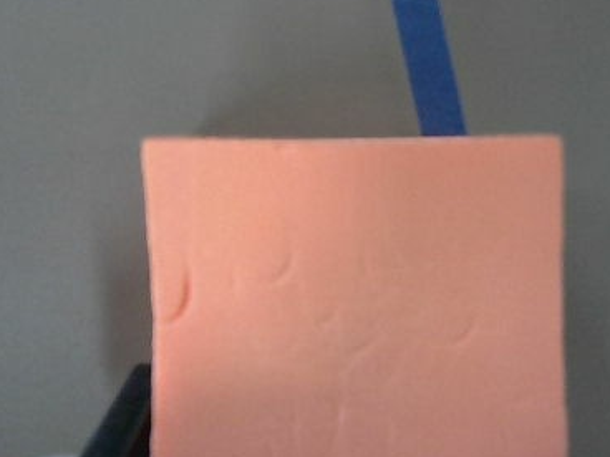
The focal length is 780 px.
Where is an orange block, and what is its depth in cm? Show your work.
Location: (358, 292)
Edges: (155, 361), (561, 354)
Apparent size = √((561 − 155)² + (361 − 354)²) = 406 px
True size ≈ 5.7 cm
Distance = focal length × true size ÷ apparent size = 780 × 5.7 ÷ 406 = 11.0 cm
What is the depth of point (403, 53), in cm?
16.6
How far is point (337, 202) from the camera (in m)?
0.107
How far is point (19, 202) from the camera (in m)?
0.160
